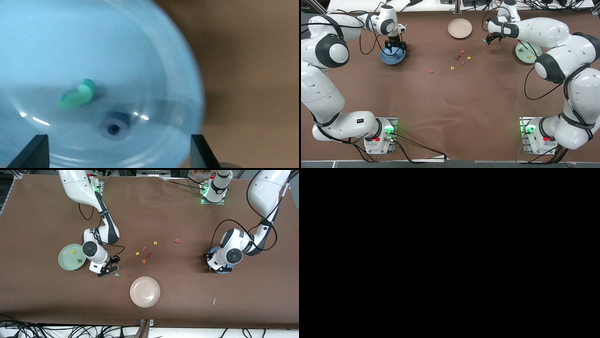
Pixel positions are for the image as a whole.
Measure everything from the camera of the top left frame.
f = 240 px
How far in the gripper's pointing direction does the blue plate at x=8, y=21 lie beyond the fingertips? roughly 0.009 meters
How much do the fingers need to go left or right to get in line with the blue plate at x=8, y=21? left by 0.077 meters
